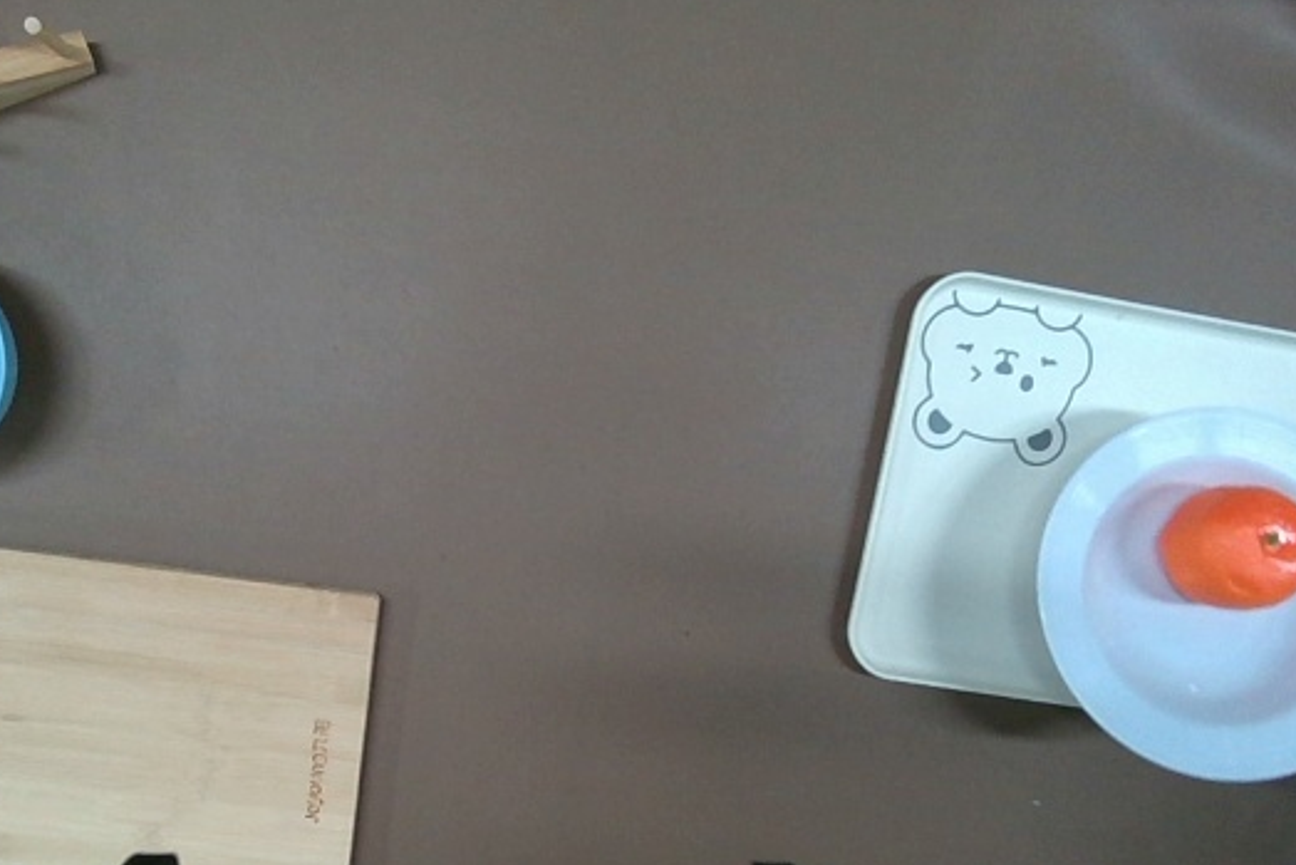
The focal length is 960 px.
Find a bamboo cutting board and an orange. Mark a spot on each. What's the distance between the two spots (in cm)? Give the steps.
Bamboo cutting board: at (140, 710), depth ~ 61.0 cm
Orange: at (1237, 544), depth ~ 56.6 cm
Difference across the image ~ 67.7 cm
Depth difference = 61.0 - 56.6 = 4.4 cm
Distance = sqrt(difference across the image**2 + depth difference**2) = sqrt(67.7**2 + 4.4**2) = 67.8 cm
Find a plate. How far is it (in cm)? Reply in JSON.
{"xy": [1198, 685], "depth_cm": 64.2}
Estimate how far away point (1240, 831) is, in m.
0.672
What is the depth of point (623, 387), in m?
0.610
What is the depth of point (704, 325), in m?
0.608
